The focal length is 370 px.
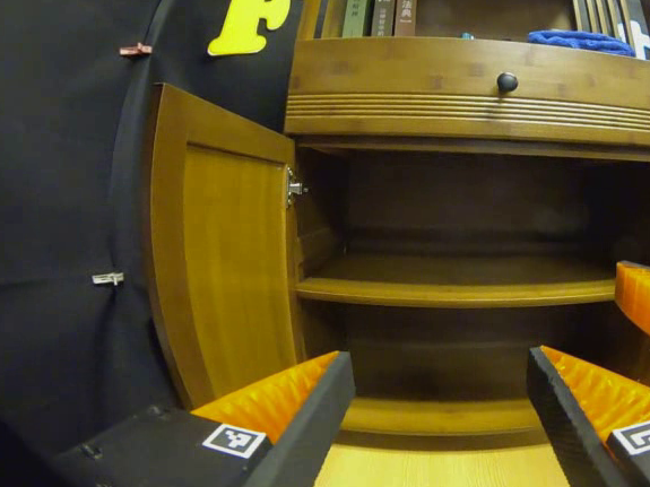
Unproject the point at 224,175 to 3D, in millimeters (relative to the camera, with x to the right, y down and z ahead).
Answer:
(-87, -60, 295)

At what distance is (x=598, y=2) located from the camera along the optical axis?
0.433 meters

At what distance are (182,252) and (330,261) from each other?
0.481 meters

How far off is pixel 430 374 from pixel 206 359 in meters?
0.597

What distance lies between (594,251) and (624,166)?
250mm

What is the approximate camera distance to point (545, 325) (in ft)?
2.499

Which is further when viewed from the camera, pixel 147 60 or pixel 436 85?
pixel 147 60

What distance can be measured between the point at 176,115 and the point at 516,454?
2.360ft

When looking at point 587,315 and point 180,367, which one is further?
point 587,315

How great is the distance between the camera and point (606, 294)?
1.237 feet

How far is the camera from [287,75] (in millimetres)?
872

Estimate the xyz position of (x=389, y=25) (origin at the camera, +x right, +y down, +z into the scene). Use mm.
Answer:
(100, -490, 593)

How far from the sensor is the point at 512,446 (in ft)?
1.639

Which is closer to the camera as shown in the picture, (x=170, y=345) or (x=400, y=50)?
(x=170, y=345)

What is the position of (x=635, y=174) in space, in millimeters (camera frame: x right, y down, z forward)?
(494, -110, 413)

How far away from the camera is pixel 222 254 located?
30.3 centimetres

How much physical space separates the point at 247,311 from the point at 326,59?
363 millimetres

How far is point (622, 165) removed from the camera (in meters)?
0.464

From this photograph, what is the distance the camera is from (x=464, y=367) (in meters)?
0.733

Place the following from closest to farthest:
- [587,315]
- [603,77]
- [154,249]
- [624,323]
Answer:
[154,249] → [603,77] → [624,323] → [587,315]

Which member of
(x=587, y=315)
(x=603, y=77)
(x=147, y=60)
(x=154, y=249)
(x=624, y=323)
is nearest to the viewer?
(x=154, y=249)

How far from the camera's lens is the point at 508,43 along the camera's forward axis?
1.155 ft

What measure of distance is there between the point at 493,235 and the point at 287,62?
0.736 m
